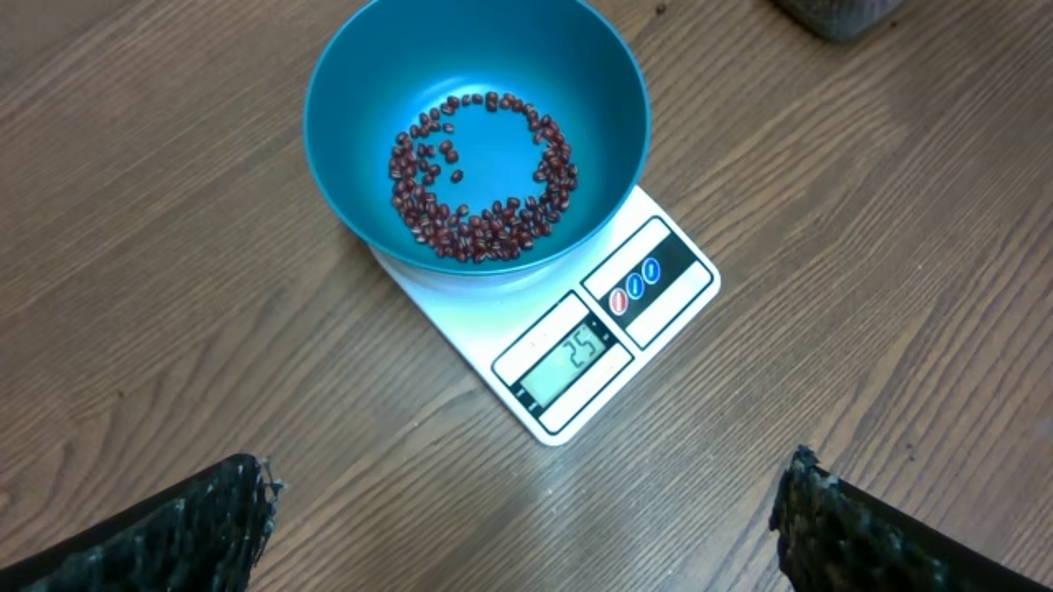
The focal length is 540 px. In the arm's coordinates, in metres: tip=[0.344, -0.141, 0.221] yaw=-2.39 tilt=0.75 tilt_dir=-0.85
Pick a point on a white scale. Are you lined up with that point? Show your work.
White scale: at (556, 328)
Spot straight below the gripper: (514, 466)
Offset right in the picture ≈ 0.024 m
Offset up in the picture ≈ 0.078 m
Picture right, in the arm's axes = (cos(yaw), sin(yaw)) = (cos(-2.39), sin(-2.39)) = (-0.731, -0.683)
Picture up, in the arm's axes = (-sin(yaw), cos(yaw)) = (0.683, -0.731)
Move = offset right · picture right + offset up · picture up = 0.024 · (-0.731, -0.683) + 0.078 · (0.683, -0.731) = (0.036, -0.073) m
Target = tip + move = (0.344, -0.141) + (0.036, -0.073) = (0.380, -0.214) m
Distance to move = √(0.036² + (-0.073)²) = 0.081 m
Lined up (within 0.02 m)? 0.081 ≥ 0.02, so no
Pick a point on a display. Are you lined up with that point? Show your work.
Display: at (547, 380)
Spot straight below the gripper: (514, 466)
Offset right in the picture ≈ 0.018 m
Offset up in the picture ≈ 0.047 m
Picture right, in the arm's axes = (cos(yaw), sin(yaw)) = (cos(-2.39), sin(-2.39)) = (-0.731, -0.683)
Picture up, in the arm's axes = (-sin(yaw), cos(yaw)) = (0.683, -0.731)
Move = offset right · picture right + offset up · picture up = 0.018 · (-0.731, -0.683) + 0.047 · (0.683, -0.731) = (0.019, -0.047) m
Target = tip + move = (0.344, -0.141) + (0.019, -0.047) = (0.363, -0.188) m
Distance to move = √(0.019² + (-0.047)²) = 0.051 m
Lined up (within 0.02 m)? 0.051 ≥ 0.02, so no
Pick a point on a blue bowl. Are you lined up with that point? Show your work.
Blue bowl: at (418, 50)
Spot straight below the gripper: (514, 466)
Offset right in the picture ≈ -0.057 m
Offset up in the picture ≈ 0.223 m
Picture right, in the arm's axes = (cos(yaw), sin(yaw)) = (cos(-2.39), sin(-2.39)) = (-0.731, -0.683)
Picture up, in the arm's axes = (-sin(yaw), cos(yaw)) = (0.683, -0.731)
Move = offset right · picture right + offset up · picture up = -0.057 · (-0.731, -0.683) + 0.223 · (0.683, -0.731) = (0.194, -0.124) m
Target = tip + move = (0.344, -0.141) + (0.194, -0.124) = (0.538, -0.265) m
Distance to move = √(0.194² + (-0.124)²) = 0.230 m
Lined up (within 0.02 m)? 0.230 ≥ 0.02, so no
